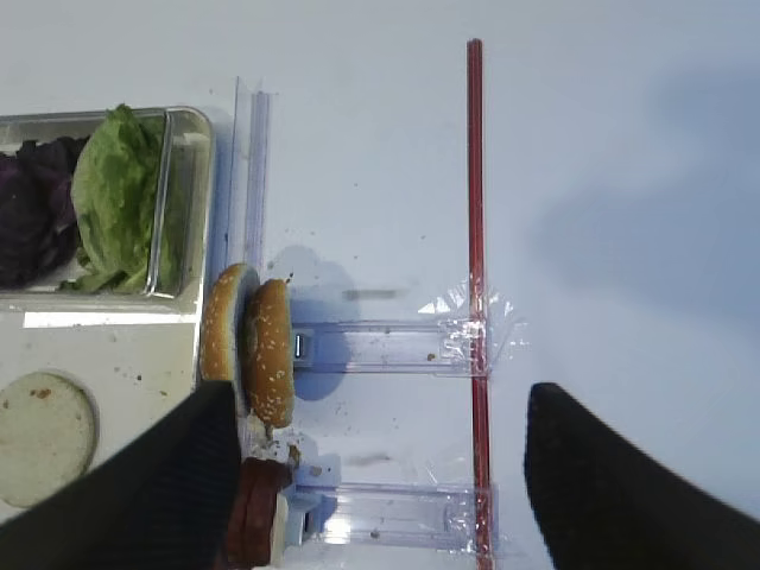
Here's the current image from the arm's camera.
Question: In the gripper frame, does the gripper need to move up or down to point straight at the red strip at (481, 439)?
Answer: Go down.

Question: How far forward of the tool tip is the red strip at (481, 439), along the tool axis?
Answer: The red strip at (481, 439): 215 millimetres.

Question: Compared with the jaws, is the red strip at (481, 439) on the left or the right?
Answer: Looks like right.

